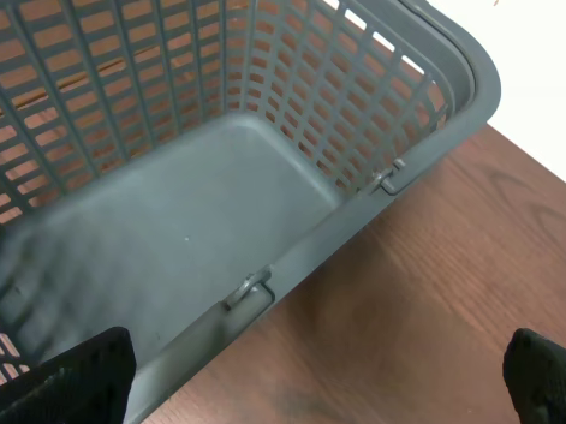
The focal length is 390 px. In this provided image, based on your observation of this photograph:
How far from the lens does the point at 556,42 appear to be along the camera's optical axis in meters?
0.506

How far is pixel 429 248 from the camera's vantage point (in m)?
0.515

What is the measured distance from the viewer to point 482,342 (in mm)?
461

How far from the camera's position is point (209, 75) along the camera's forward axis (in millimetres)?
456

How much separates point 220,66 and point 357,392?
396mm

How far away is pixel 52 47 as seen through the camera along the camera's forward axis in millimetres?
319

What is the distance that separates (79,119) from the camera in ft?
1.256

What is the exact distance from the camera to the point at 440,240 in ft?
1.713

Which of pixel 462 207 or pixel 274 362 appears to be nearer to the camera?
pixel 274 362

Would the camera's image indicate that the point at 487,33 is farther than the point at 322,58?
Yes

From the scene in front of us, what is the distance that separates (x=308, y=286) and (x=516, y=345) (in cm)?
38.6

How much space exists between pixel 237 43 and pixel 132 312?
30.9 centimetres

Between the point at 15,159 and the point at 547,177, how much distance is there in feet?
2.350

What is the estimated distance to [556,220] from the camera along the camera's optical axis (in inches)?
22.26

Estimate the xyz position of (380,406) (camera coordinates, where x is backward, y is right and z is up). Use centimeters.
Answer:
(-41.3, 10.6, -21.1)

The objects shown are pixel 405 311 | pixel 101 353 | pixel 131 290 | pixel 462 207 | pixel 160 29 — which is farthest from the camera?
pixel 462 207

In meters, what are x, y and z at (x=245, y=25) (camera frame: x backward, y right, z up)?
(-0.425, -0.039, 0.201)

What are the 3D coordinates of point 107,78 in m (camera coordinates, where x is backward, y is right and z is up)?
(-0.369, -0.159, 0.122)

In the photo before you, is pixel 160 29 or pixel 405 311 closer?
pixel 160 29

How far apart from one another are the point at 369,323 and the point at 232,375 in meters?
0.165

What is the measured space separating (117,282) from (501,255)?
491mm

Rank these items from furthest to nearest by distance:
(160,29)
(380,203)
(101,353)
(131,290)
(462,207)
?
(462,207) → (131,290) → (160,29) → (380,203) → (101,353)

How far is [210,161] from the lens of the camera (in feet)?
1.644
